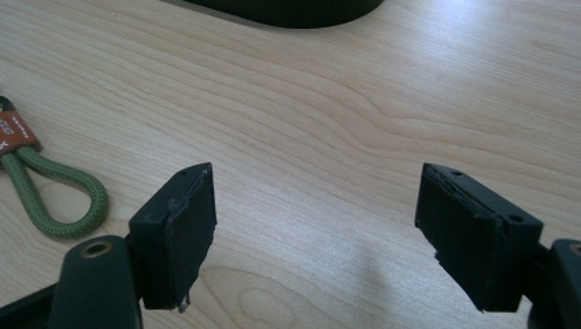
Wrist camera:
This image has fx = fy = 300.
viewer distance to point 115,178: 15.5 cm
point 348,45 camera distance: 20.4 cm
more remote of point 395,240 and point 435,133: point 435,133
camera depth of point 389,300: 12.4 cm
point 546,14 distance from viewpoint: 21.9 cm
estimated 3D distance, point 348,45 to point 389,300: 16.0 cm
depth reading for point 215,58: 20.0 cm
